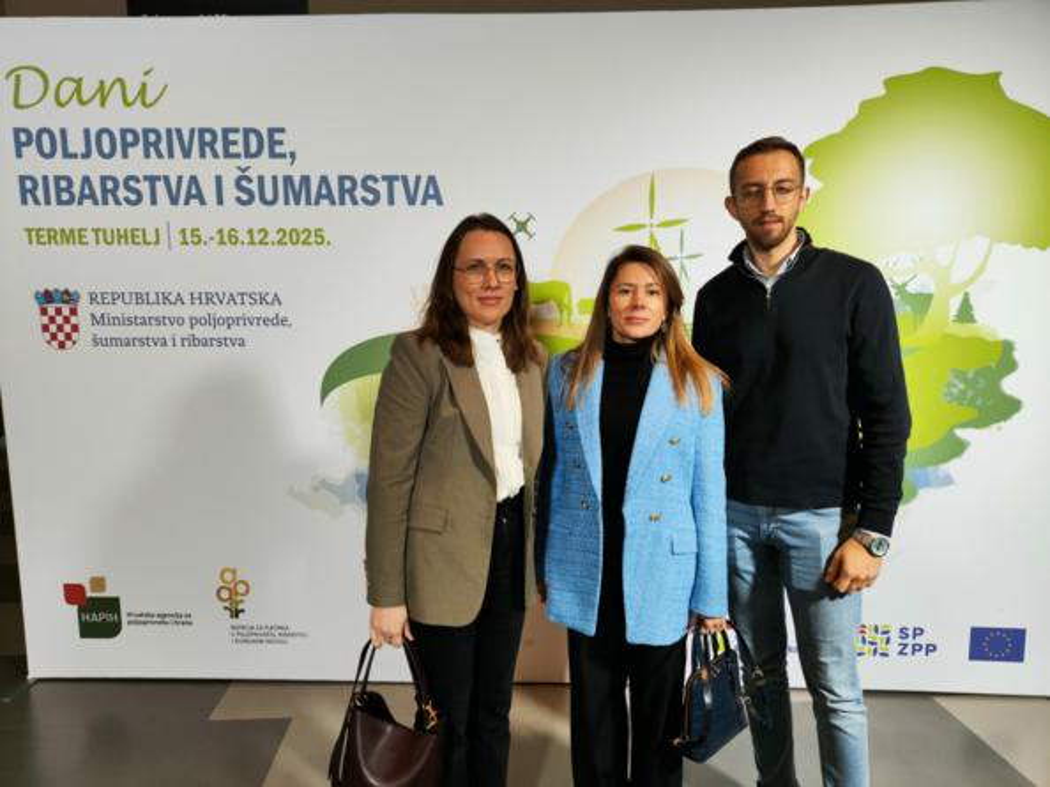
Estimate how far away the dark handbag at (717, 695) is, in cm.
180.1
